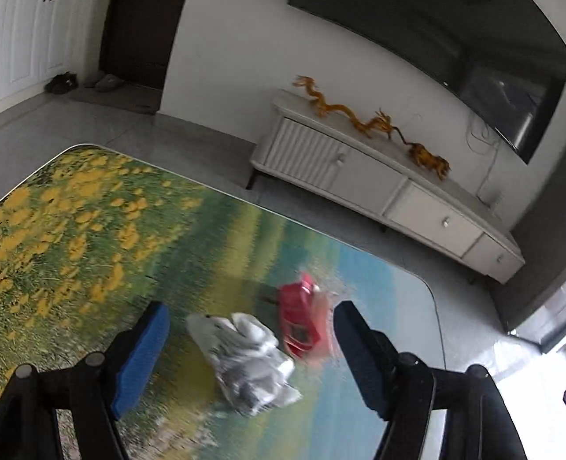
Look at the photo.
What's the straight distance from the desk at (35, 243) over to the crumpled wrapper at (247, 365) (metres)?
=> 0.230 m
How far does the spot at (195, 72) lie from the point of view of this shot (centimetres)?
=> 112.7 cm
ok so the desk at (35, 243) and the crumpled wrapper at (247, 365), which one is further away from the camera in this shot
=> The desk
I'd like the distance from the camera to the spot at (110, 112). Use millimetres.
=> 1286 mm
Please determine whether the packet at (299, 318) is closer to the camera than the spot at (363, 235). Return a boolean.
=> True
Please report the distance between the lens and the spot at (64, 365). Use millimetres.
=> 130 mm
